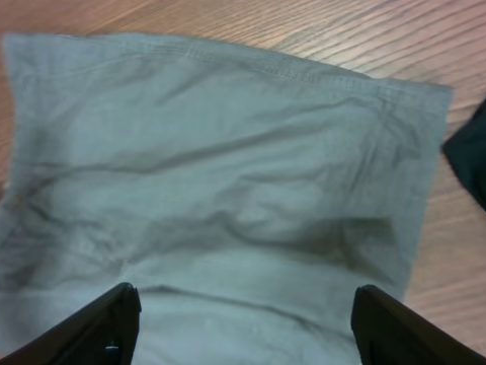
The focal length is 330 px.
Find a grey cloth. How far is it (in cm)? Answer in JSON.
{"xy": [222, 170], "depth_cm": 37.0}
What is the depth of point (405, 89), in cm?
31.7
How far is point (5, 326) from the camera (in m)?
0.469
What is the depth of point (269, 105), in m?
0.351
